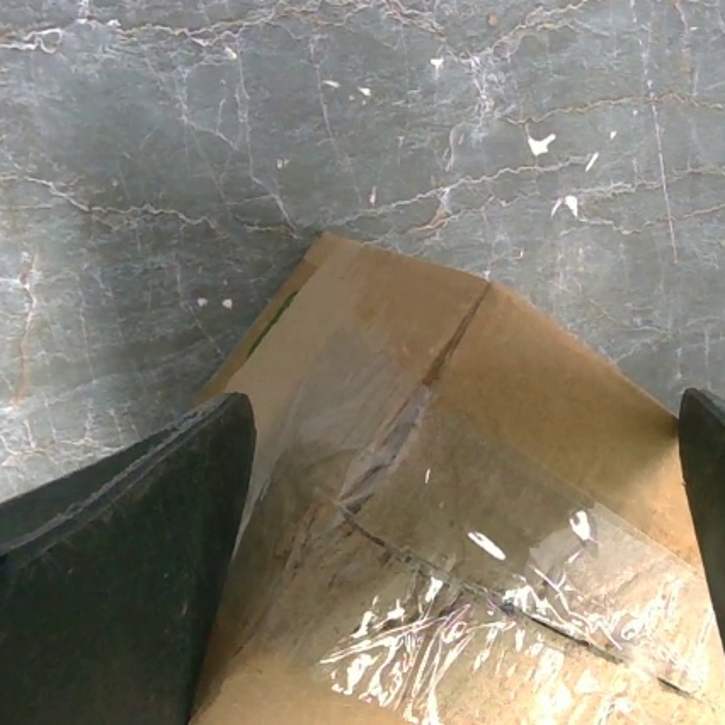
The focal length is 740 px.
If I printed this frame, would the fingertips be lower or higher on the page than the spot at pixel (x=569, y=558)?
higher
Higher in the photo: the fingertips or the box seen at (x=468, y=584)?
the fingertips
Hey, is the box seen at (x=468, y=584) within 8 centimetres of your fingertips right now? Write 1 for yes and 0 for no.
1
